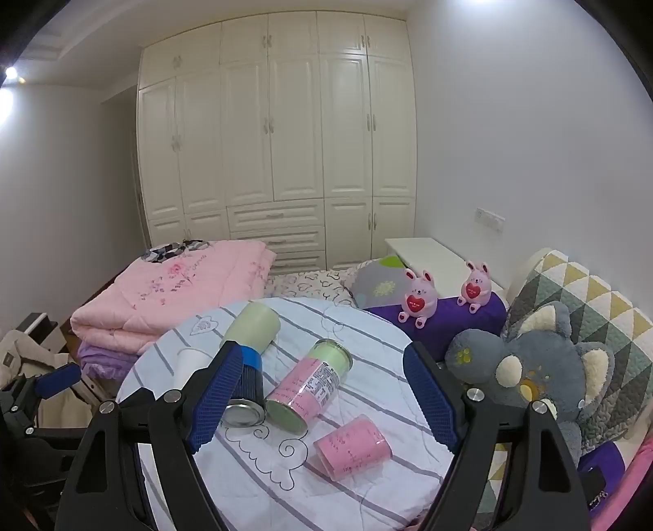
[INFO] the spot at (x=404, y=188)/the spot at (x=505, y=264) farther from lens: the spot at (x=404, y=188)
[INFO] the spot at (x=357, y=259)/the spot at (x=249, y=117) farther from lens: the spot at (x=357, y=259)
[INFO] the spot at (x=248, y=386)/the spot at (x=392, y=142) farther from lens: the spot at (x=392, y=142)
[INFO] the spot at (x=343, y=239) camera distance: 2.07m
